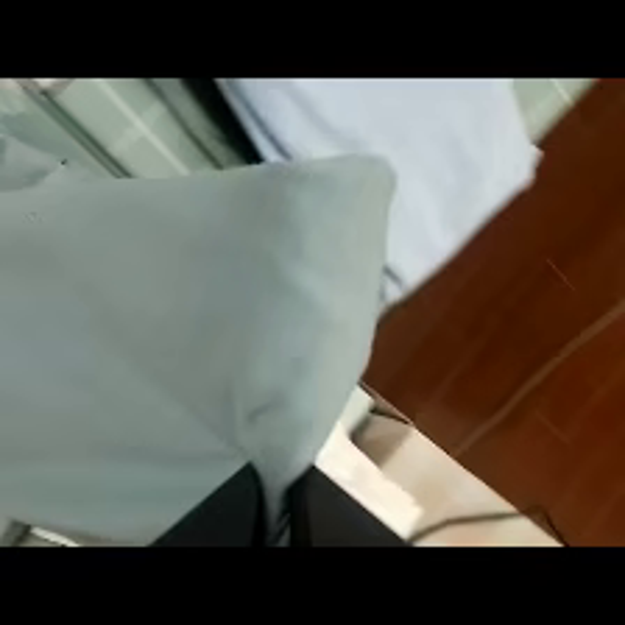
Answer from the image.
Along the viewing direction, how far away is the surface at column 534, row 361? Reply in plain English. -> The camera sees the surface at column 534, row 361 at a depth of 172.5 cm.
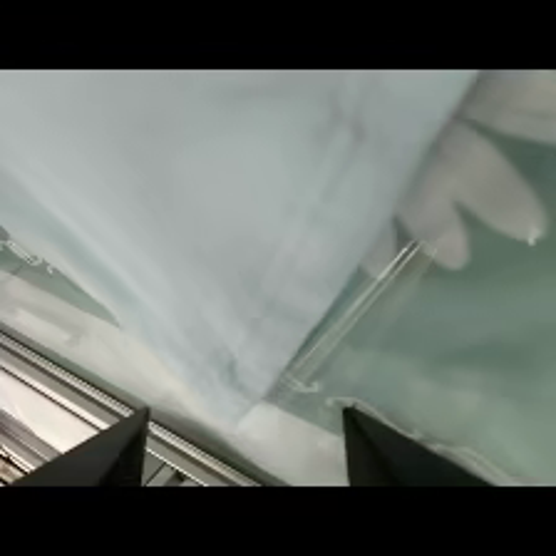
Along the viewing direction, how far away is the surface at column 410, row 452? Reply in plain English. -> The camera sees the surface at column 410, row 452 at a depth of 15.3 cm.
